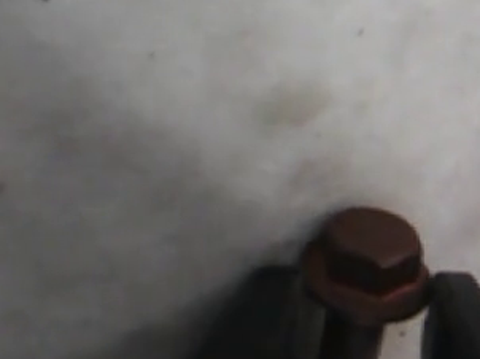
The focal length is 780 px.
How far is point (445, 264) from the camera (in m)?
0.137
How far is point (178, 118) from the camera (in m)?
0.094
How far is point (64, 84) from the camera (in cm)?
8.4
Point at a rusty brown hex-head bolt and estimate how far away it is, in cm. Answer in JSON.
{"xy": [364, 270], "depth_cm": 10.5}
